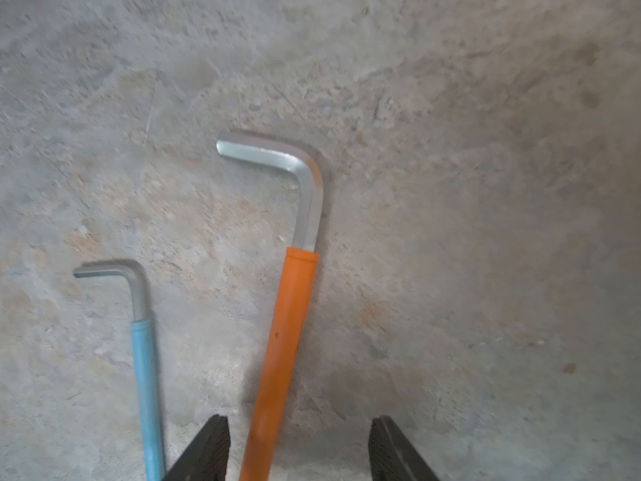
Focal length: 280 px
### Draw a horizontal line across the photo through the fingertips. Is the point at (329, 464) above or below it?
Below

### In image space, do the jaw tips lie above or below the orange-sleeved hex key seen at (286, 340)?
Below

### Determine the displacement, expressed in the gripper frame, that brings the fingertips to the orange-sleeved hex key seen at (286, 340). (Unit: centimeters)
Left: 0.5 cm, up: 2.2 cm, forward: 1.4 cm

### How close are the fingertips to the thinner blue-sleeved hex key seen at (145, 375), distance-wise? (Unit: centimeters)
6.6 cm

